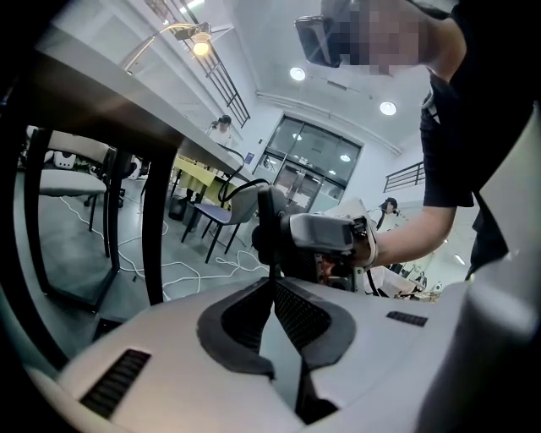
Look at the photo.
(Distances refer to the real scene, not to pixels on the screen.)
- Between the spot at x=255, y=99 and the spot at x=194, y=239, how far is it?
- 589.6 cm
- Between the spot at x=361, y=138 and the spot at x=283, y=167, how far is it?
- 328.3 cm
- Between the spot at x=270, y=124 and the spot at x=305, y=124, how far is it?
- 144.7 cm
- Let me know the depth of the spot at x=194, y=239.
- 124.0 cm
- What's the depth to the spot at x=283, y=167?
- 465.0 cm
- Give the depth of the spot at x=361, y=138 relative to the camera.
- 382.6 cm
